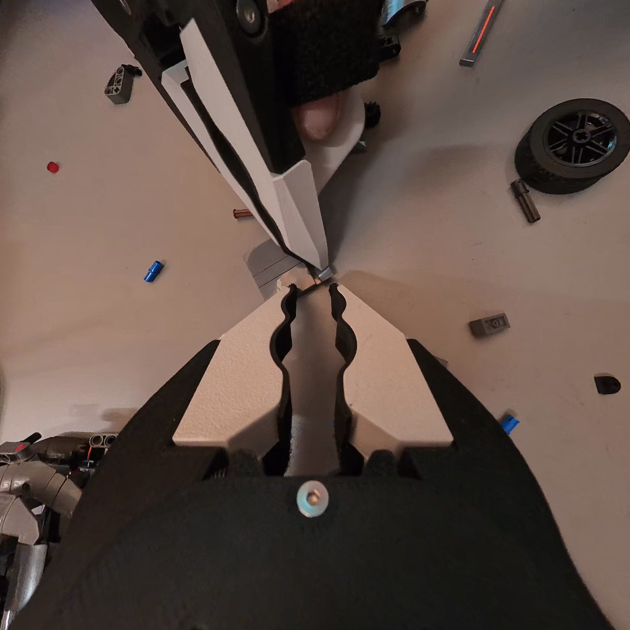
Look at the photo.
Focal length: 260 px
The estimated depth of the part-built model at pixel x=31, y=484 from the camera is 135 mm.
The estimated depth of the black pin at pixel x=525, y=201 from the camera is 138 mm.
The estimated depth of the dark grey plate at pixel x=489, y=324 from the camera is 133 mm.
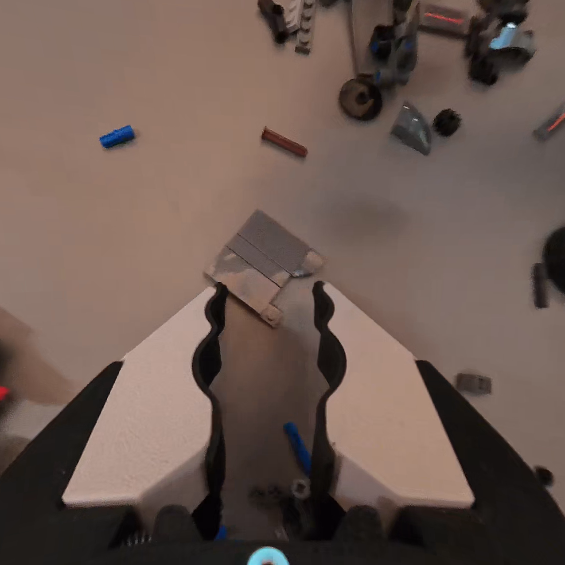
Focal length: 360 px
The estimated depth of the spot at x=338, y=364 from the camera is 95 mm.
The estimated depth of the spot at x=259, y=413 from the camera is 152 mm.
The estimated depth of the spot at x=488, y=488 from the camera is 61 mm.
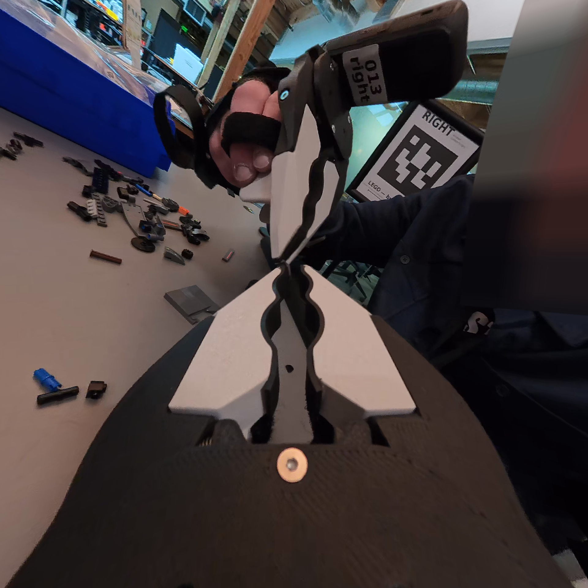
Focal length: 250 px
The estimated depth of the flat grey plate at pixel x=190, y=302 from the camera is 246 mm.
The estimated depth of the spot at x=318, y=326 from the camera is 95 mm.
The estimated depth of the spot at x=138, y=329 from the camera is 196 mm.
